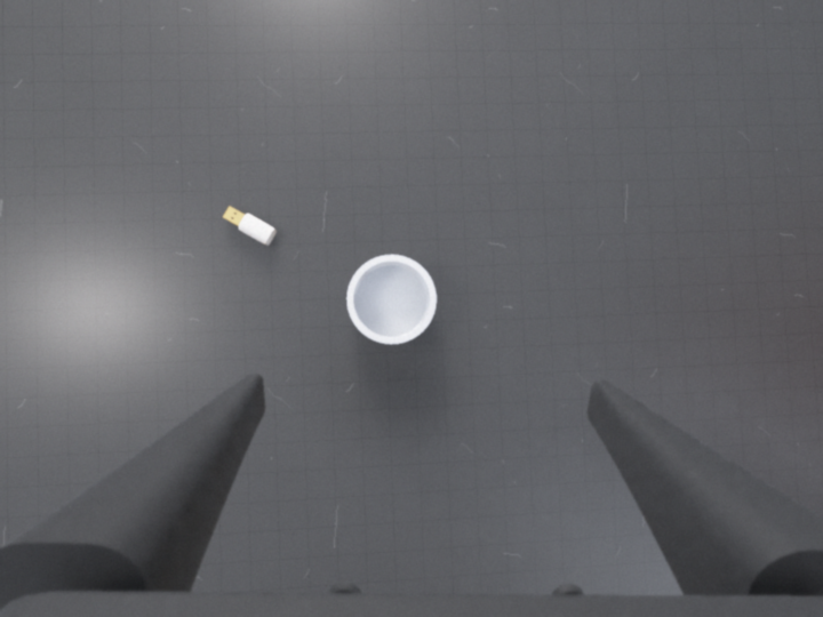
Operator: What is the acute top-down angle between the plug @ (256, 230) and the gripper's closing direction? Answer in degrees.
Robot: 28
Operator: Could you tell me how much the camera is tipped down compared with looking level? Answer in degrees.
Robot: 86
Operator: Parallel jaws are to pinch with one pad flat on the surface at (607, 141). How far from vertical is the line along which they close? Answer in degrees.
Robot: 0
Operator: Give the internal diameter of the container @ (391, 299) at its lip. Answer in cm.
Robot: 4.6
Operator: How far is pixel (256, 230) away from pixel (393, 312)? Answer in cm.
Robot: 10.1
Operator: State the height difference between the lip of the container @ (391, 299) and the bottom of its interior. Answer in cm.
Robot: 2.1
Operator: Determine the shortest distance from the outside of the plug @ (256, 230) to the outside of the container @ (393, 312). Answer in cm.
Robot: 6.1
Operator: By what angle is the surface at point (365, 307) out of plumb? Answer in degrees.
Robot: 90
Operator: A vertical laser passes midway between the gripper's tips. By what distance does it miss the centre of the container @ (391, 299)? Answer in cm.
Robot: 4.0
